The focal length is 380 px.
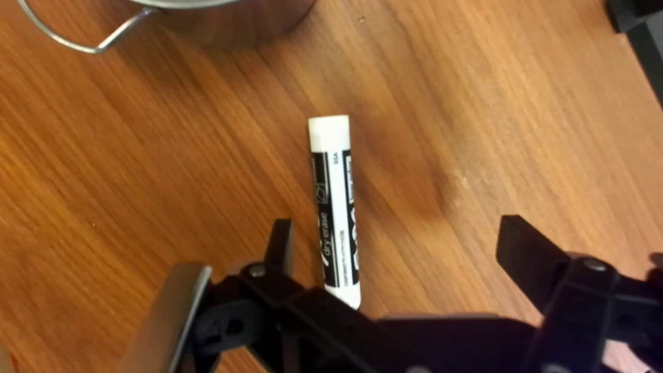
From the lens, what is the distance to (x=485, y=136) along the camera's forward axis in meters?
0.188

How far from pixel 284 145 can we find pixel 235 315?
98 millimetres

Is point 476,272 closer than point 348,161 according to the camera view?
No

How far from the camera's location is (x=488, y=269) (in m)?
0.199

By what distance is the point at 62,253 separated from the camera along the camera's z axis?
0.617 ft

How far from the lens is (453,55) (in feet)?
0.593

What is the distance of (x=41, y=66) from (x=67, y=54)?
13mm

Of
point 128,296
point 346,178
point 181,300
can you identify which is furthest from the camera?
point 128,296

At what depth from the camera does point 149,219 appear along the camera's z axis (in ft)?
0.614

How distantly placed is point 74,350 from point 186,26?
17.3 cm

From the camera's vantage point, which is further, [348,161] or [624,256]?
[624,256]

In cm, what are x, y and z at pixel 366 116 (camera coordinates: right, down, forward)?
(1.7, -3.4, 18.4)

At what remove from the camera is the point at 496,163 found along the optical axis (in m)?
0.190

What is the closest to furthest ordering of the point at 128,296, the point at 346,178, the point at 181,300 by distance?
the point at 181,300 < the point at 346,178 < the point at 128,296

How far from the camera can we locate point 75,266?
0.189 meters

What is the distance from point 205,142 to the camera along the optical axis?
0.182 meters

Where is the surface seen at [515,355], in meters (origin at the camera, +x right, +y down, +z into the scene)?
(0.040, 0.036, 0.082)

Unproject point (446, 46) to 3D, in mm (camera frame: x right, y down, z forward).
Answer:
(54, -67, 180)

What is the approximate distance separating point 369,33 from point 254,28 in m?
0.055

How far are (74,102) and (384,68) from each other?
0.146 meters

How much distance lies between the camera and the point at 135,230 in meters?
0.188

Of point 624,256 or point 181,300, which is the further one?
point 624,256

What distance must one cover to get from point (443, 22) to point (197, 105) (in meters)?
0.122
